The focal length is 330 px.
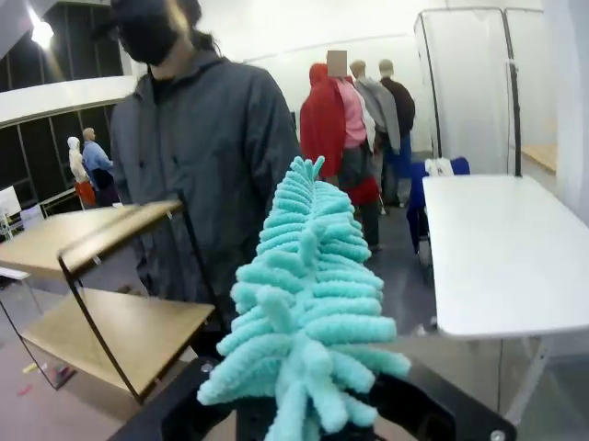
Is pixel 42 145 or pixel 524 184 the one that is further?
pixel 42 145

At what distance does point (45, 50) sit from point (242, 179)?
705.4cm

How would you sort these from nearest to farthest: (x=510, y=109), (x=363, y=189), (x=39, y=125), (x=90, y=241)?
(x=90, y=241) < (x=363, y=189) < (x=510, y=109) < (x=39, y=125)

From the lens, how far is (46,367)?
2.014 ft

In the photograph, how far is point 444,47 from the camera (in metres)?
2.835

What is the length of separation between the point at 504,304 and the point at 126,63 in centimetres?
800.9

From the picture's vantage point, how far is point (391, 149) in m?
3.165

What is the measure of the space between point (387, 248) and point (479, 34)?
2487 mm

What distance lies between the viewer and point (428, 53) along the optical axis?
291.6 cm

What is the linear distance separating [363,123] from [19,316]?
3808 millimetres

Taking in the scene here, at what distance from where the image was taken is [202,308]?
0.507m

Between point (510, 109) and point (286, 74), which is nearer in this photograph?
point (510, 109)

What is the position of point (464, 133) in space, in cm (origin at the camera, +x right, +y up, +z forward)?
(180.9, 103.7, 310.8)

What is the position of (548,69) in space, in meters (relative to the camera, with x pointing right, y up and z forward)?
(2.586, 1.650, 2.360)

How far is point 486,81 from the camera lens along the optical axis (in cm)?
282.9

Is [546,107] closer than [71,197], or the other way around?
[546,107]

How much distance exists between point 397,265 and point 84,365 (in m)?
2.344

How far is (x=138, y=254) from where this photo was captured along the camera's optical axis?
843 mm

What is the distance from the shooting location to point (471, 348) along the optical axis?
150.7 centimetres

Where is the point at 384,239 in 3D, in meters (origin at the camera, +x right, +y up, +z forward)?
(0.807, -0.075, 2.905)

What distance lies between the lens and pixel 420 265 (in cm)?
238.4

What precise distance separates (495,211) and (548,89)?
2793 millimetres

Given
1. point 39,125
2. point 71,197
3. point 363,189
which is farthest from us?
point 71,197
